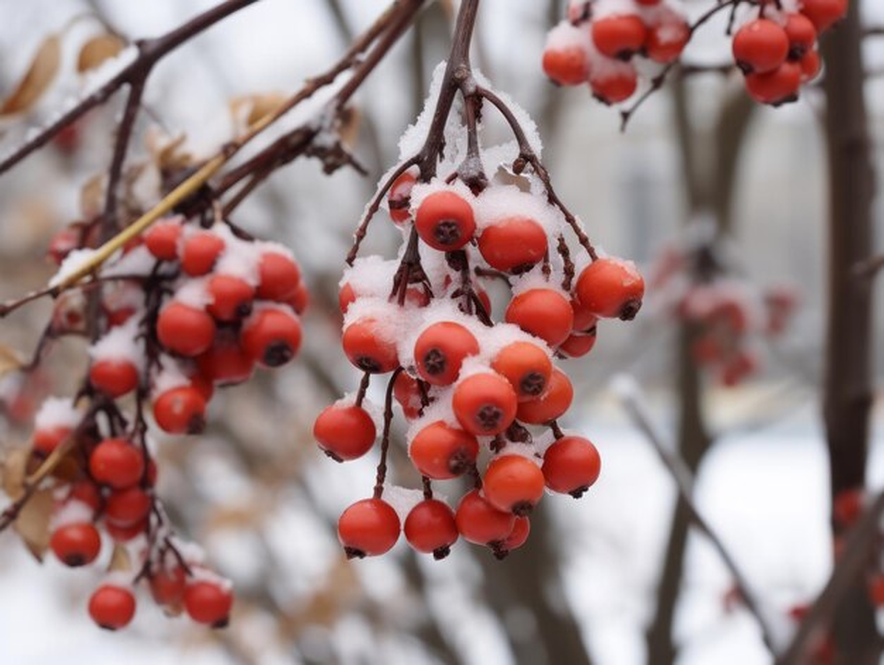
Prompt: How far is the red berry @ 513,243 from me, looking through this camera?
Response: 0.209 meters

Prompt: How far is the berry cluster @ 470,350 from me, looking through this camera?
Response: 0.207 meters

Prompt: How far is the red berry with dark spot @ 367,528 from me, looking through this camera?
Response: 0.228 meters

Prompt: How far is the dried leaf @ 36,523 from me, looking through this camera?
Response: 0.280 meters

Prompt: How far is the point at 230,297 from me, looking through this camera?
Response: 0.262 meters

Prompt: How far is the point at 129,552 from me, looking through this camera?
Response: 0.302 meters

